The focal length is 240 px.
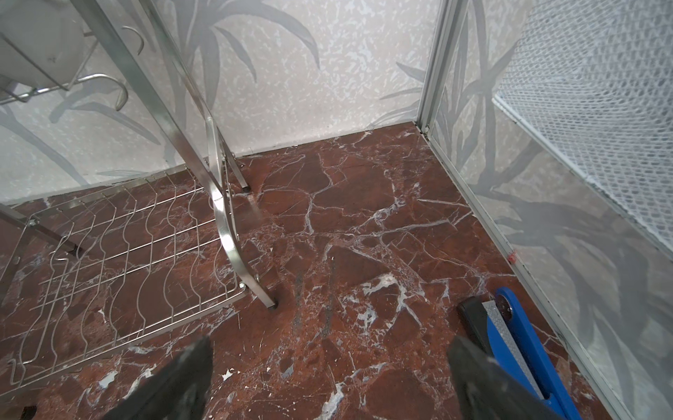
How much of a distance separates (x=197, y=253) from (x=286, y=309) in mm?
185

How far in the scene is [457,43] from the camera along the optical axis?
43.8 cm

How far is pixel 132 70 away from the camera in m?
0.15

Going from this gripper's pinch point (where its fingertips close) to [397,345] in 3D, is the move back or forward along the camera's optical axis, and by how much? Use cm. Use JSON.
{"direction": "forward", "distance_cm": 20.3}

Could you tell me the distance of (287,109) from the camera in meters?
0.52

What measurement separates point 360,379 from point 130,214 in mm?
496

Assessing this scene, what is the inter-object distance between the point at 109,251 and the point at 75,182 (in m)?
0.26

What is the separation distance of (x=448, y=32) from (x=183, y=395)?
0.57m

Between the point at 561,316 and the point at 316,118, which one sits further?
the point at 316,118

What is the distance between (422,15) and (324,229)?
0.41 meters

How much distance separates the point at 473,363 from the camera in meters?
0.08

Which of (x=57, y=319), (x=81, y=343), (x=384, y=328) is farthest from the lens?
(x=57, y=319)

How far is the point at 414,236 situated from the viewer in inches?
15.00

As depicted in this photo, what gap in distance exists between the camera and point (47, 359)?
0.32 m

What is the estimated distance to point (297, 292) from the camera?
1.138ft

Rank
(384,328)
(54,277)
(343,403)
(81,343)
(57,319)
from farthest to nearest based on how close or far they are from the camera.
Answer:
(54,277) > (57,319) > (81,343) > (384,328) > (343,403)

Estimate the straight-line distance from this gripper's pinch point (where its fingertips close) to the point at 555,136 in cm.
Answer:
23.9

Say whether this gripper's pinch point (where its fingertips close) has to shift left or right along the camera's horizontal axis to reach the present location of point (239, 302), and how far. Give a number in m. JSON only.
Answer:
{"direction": "left", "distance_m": 0.128}

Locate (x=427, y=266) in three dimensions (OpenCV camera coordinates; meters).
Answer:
(0.147, 0.076, 0.350)

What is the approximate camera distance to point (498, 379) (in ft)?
0.22

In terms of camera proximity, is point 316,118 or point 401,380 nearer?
point 401,380

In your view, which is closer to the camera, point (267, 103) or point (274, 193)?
point (274, 193)

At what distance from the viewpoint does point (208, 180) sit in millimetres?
239

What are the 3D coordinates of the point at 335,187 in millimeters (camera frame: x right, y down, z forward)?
(15, -45, 456)

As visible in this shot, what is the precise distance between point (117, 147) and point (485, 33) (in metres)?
0.73

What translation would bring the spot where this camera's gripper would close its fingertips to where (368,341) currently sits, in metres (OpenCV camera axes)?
(0.053, 0.105, 0.208)

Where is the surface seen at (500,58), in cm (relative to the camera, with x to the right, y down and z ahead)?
(26.6, -22.0, 36.3)
